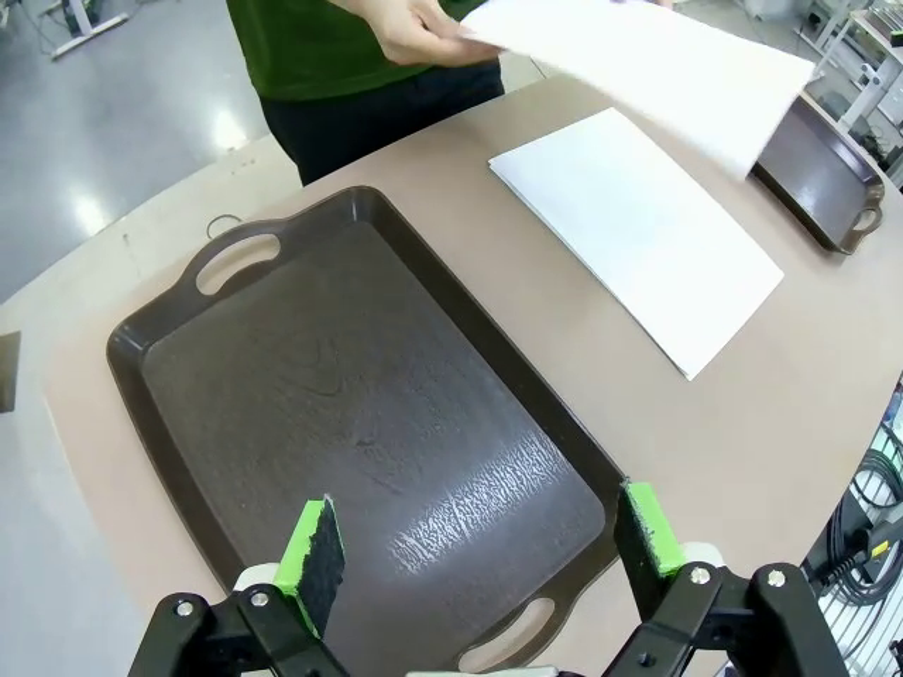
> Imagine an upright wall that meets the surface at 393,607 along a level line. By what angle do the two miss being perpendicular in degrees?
0
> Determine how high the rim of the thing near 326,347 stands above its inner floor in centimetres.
2.0
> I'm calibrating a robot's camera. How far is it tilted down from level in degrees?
65
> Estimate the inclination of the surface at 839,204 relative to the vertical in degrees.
90
